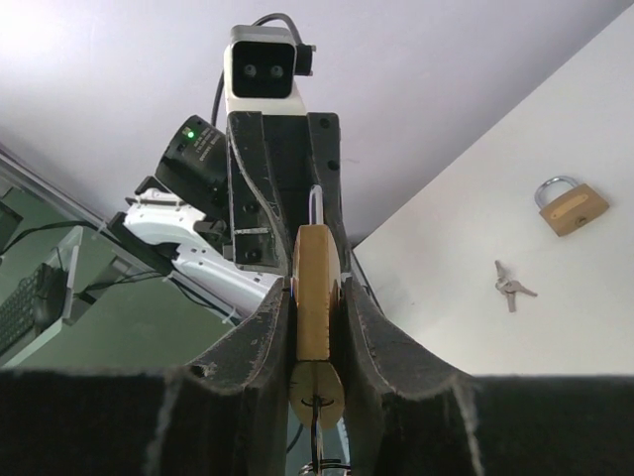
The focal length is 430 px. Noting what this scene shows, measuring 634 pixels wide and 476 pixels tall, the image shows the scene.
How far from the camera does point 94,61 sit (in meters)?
0.697

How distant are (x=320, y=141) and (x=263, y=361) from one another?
0.216 meters

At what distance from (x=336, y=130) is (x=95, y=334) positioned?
0.953 meters

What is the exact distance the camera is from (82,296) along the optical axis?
85.6 cm

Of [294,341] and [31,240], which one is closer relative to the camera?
[294,341]

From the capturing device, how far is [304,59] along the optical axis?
0.958 ft

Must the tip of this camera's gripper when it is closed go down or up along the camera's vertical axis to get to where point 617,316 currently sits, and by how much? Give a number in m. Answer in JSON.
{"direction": "down", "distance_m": 0.065}

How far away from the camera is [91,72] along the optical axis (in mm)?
704

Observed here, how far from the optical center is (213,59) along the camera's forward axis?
0.723 metres

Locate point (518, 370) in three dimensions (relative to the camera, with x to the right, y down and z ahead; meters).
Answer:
(0.227, 0.149, 0.474)

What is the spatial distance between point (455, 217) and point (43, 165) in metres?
0.727

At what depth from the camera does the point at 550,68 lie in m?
0.824

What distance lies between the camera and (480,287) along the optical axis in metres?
0.582

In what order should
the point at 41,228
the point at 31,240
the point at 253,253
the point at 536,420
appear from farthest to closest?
the point at 31,240 → the point at 41,228 → the point at 253,253 → the point at 536,420

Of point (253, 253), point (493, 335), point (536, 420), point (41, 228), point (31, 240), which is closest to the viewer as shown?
point (536, 420)

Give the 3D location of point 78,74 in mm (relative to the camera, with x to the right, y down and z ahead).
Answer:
(-392, -268, 703)

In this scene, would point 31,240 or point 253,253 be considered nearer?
point 253,253

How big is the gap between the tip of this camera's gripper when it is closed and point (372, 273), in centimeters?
63.5

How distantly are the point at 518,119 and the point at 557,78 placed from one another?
0.098m

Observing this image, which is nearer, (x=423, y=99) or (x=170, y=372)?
(x=170, y=372)

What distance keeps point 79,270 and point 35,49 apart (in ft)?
1.198

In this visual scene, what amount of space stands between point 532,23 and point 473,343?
616 millimetres

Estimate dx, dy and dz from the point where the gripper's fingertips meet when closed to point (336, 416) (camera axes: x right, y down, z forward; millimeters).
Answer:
(4, 33, -31)

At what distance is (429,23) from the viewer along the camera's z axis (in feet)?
2.462

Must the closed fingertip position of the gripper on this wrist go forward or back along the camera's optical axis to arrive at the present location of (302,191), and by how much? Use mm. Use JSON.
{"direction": "forward", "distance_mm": 139}

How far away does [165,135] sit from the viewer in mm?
770

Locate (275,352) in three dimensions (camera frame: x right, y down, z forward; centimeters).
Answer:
(-0.8, 2.3, 8.5)
